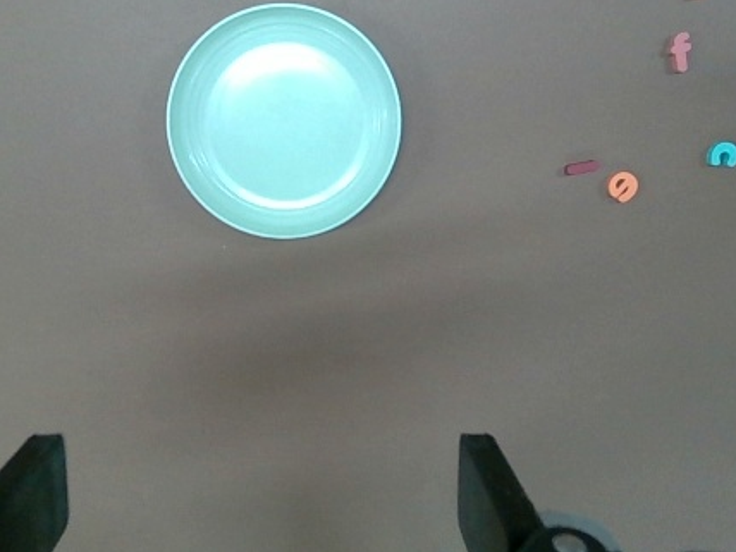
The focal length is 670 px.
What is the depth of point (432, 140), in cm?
58.6
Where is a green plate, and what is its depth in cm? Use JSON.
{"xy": [284, 104], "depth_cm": 57.8}
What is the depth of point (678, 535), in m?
0.643
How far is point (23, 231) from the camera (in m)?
0.599
